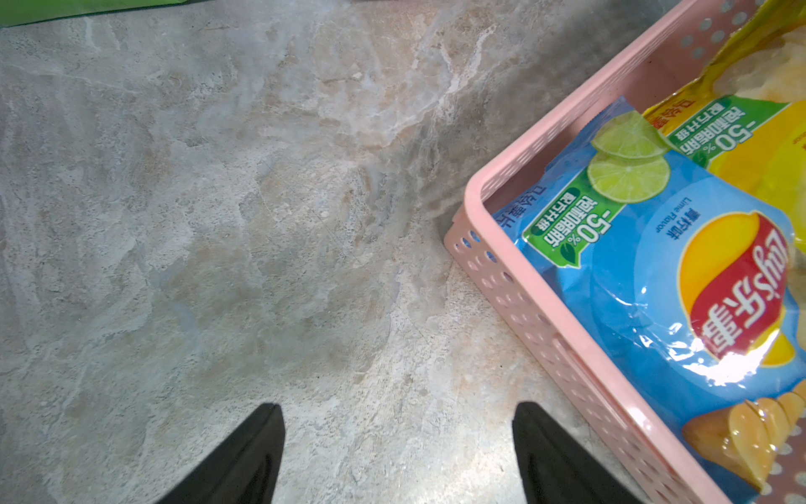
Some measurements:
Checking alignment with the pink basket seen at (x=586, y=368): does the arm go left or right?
The answer is right.

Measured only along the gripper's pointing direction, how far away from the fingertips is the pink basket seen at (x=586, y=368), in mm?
Approx. 34 mm.

